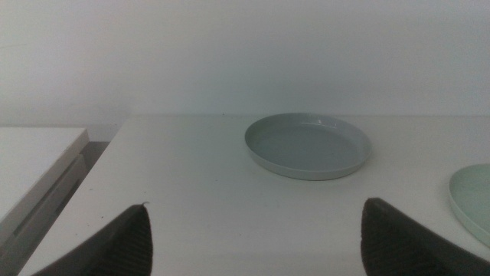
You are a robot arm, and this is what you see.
Operator: How far forward until the jaws are level with the grey bowl seen at (308, 144)?
Robot: 15.7 inches
Operator: Tell me whether the jaws would still fall short of the mint green bowl seen at (471, 202) once pushed 6 inches along their axis. Write 1 for yes and 0 for no.
Robot: 1
Operator: how much left or right till im lined up with the grey bowl seen at (308, 144)
Robot: right 3.7 inches
Operator: Operator question: is the mint green bowl seen at (471, 202) to the gripper's left in this view? Write 1 for yes and 0 for no.
Robot: 0
